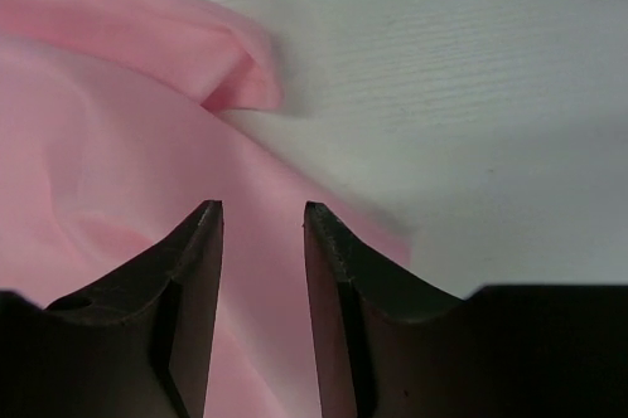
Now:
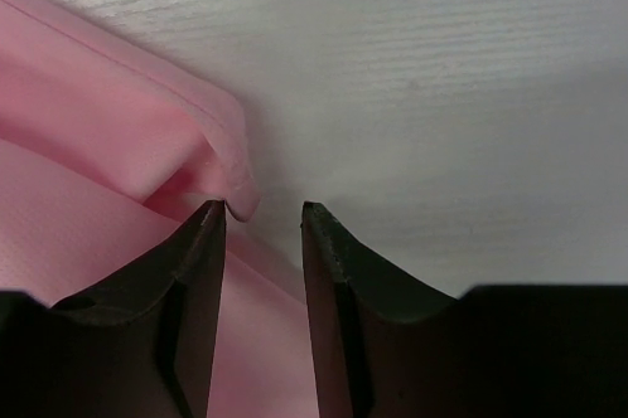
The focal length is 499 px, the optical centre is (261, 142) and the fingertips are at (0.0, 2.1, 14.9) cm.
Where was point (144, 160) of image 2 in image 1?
[199, 73]
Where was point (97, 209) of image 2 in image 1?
[172, 106]
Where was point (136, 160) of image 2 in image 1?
[194, 73]
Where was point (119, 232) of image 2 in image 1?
[184, 124]
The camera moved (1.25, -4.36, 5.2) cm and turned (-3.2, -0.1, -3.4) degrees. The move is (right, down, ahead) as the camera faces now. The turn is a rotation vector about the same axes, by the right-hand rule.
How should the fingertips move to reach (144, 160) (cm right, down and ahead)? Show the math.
Same point in image 1: (199, 73)
Lens distortion: small
With the camera's turn undone = (199, 73) rotated by (3.2, 0.1, 3.4) degrees = (204, 41)
Shift in y = 41 − 160 = -119 px
Pixels from centre = 41 − 142 = -101 px
Depth = (focal length × move down − pixels from centre × move ahead) ÷ shift = (499 × (-4.36) − (-101) × 5.2) ÷ (-119) = (-2175.64 − (-525.2)) ÷ (-119) = -1650.44 ÷ (-119) = 13.9 cm
Right of the camera = (x − centre x) × depth ÷ focal length = (144 − 261) × 13.9 ÷ 499 = -3.3 cm
Down from the camera = (y − centre y) × depth ÷ focal length = (160 − 142) × 13.9 ÷ 499 = 0.5 cm
Offset = (right, down, depth) − fingertips = (-3.3, 0.5, 13.9) − (0.0, 2.1, 14.9) = (-3.3, -1.6, -1.0) cm
Between the fingers? no
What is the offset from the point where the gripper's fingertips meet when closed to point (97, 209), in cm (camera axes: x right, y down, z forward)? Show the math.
Same point in image 1: (172, 106)
Lens distortion: small
With the camera's turn undone = (172, 106) rotated by (3.2, 0.1, 3.4) degrees = (176, 73)
Shift in y = 73 − 209 = -136 px
Pixels from centre = 73 − 142 = -69 px
Depth = (focal length × move down − pixels from centre × move ahead) ÷ shift = (499 × (-4.36) − (-69) × 5.2) ÷ (-136) = (-2175.64 − (-358.8)) ÷ (-136) = -1816.84 ÷ (-136) = 13.4 cm
Right of the camera = (x − centre x) × depth ÷ focal length = (97 − 261) × 13.4 ÷ 499 = -4.4 cm
Down from the camera = (y − centre y) × depth ÷ focal length = (209 − 142) × 13.4 ÷ 499 = 1.8 cm
Offset = (right, down, depth) − fingertips = (-4.4, 1.8, 13.4) − (0.0, 2.1, 14.9) = (-4.4, -0.3, -1.5) cm
Between the fingers? maybe
